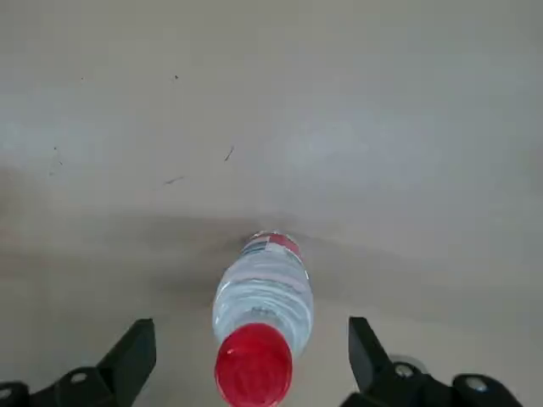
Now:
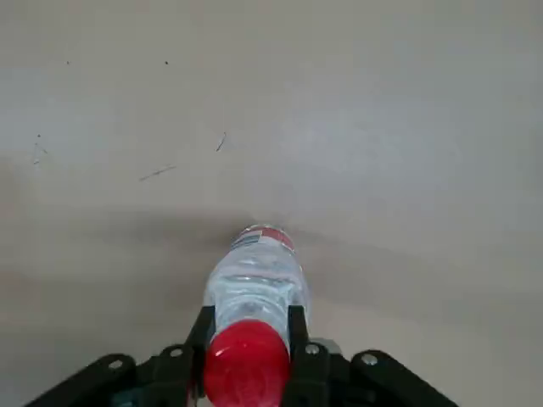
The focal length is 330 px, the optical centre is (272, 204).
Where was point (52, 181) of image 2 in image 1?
[68, 190]
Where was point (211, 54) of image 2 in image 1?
[218, 68]
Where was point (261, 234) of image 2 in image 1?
[268, 240]
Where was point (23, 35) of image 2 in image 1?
[39, 52]
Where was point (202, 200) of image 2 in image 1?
[211, 207]
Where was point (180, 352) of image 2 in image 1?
on the gripper
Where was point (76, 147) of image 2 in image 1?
[91, 157]
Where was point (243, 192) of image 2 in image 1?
[251, 199]
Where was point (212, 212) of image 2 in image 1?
[221, 218]
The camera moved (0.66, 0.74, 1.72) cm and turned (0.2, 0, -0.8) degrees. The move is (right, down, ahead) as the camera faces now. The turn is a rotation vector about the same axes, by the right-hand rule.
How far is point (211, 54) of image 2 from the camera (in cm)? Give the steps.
Same point in image 1: (218, 68)
Lens distortion: small
With the camera's turn undone = (218, 68) rotated by (-0.2, 0, 0.8) degrees = (220, 69)
Shift in y = 69 - 54 = 15 px
Pixels from centre = 69 - 204 = -135 px
Depth = (focal length · move down - pixels from centre · move ahead) / shift = (330 · 0.74 - (-135) · 1.72) / 15 = (244.2 - (-232.2)) / 15 = 476.4 / 15 = 31.8 cm
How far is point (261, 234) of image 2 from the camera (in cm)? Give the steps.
Same point in image 1: (268, 240)
Lens distortion: small
With the camera's turn undone = (268, 240) rotated by (-0.2, 0, 0.8) degrees = (267, 241)
Shift in y = 241 - 234 = 7 px, too small to triangulate
Depth ≈ 29.9 cm
